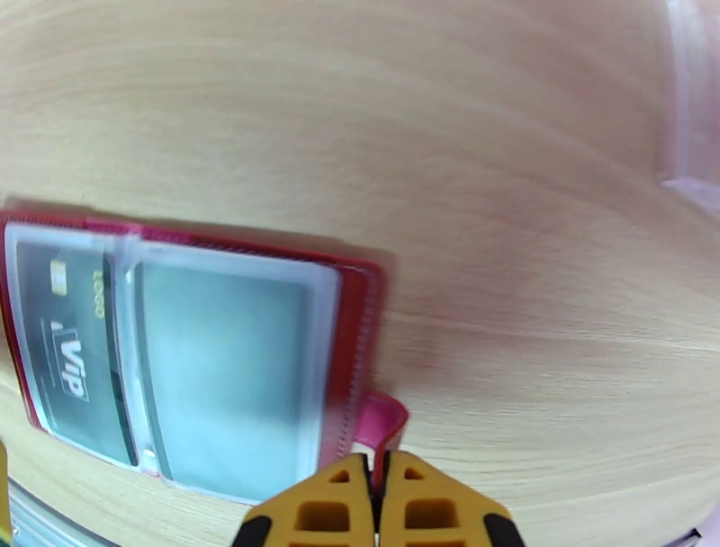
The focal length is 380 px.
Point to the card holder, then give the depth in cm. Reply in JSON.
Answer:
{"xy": [356, 311], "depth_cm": 11.2}

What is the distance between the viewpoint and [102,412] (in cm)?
11.2

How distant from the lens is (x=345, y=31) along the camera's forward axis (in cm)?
9.1

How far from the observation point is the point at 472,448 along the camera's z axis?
0.428ft

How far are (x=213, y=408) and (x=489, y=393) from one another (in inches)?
3.73

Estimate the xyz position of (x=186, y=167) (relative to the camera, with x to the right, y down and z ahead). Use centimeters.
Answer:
(-5.5, -3.4, 9.7)

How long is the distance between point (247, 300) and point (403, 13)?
3.83 inches

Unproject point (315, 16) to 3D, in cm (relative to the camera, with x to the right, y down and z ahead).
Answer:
(-1.7, -7.8, 8.8)

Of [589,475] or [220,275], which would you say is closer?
[220,275]

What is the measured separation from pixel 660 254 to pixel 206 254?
16.3cm

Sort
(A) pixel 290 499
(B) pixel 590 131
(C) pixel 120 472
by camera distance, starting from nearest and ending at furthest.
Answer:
1. (A) pixel 290 499
2. (B) pixel 590 131
3. (C) pixel 120 472

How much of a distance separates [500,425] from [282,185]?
0.112m

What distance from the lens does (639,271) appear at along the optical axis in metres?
0.118

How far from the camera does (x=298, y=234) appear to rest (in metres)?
0.106

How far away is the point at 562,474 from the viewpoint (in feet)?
0.465

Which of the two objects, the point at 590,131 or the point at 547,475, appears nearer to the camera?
the point at 590,131

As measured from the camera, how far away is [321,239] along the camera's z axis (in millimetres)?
106

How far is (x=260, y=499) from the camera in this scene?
4.99 inches
